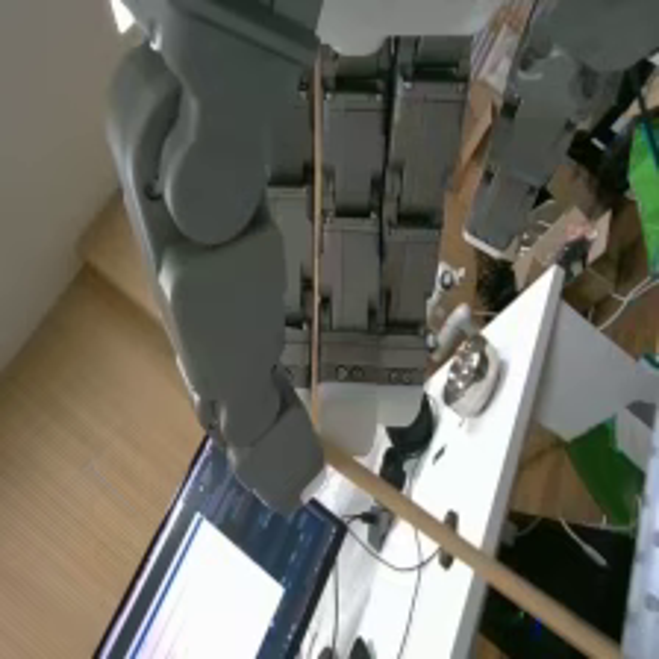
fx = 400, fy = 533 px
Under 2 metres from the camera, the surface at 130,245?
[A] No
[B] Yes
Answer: A
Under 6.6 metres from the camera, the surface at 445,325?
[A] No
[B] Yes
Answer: B
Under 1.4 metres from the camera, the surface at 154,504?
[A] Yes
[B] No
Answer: B
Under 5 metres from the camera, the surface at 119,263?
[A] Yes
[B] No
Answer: A
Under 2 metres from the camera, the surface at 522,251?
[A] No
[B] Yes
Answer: A
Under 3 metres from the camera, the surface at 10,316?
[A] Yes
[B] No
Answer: A
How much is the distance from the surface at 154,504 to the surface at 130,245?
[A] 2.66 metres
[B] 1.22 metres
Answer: B
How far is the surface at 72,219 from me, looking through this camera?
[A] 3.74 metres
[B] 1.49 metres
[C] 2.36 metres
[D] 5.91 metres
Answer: C
